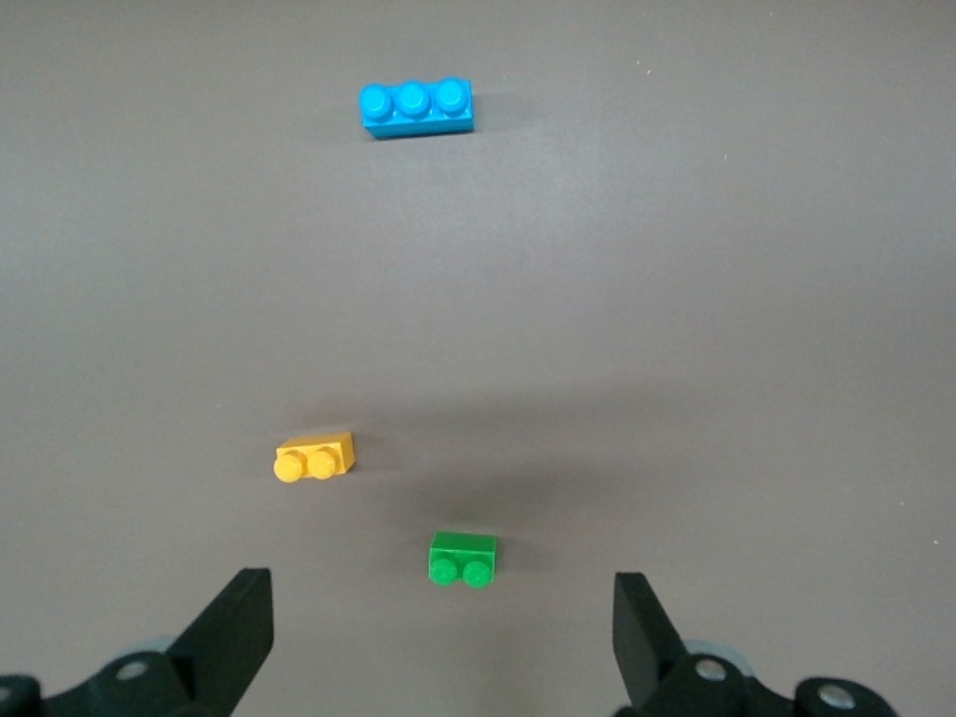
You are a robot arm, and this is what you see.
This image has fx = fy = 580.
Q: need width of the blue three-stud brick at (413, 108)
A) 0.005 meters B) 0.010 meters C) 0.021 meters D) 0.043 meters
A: D) 0.043 meters
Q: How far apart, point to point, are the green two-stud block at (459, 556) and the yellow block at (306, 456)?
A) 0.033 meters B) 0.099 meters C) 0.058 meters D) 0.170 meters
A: D) 0.170 meters
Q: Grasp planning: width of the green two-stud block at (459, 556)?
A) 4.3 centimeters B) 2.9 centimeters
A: A) 4.3 centimeters
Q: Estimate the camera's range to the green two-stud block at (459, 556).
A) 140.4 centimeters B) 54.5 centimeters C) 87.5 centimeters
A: B) 54.5 centimeters
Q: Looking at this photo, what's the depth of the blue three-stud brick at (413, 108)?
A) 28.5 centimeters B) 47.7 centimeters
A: B) 47.7 centimeters
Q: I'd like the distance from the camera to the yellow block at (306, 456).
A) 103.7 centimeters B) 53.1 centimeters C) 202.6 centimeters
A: B) 53.1 centimeters
